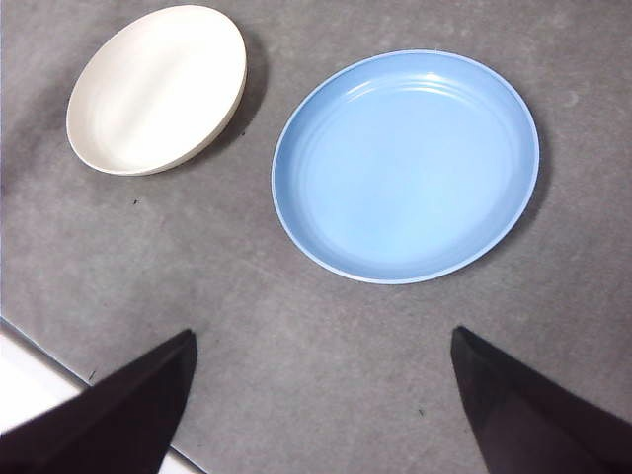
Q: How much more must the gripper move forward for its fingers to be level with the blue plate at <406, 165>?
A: 249 millimetres
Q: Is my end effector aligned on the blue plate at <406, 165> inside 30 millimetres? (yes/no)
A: no
